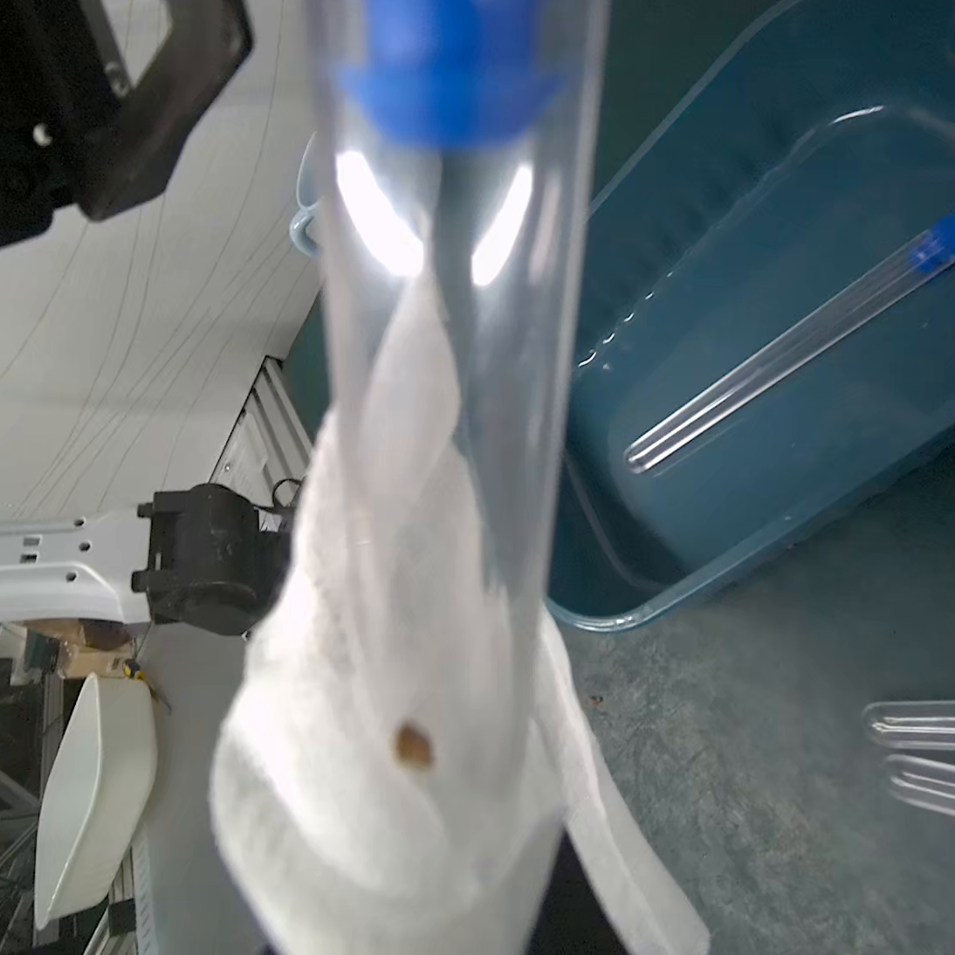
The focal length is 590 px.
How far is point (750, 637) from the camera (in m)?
0.247
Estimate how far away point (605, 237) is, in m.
0.290
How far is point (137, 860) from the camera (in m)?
0.646
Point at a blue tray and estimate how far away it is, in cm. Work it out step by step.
Position in the image: (912, 94)
Edge pixels: (699, 81), (940, 449)
Apparent size = √((940 − 699)² + (449 − 81)²) = 440 px
Physical size ≈ 16.5 cm
Distance from the camera = focal length × physical size / apparent size = 590 × 16.5 / 440 = 22.1 cm
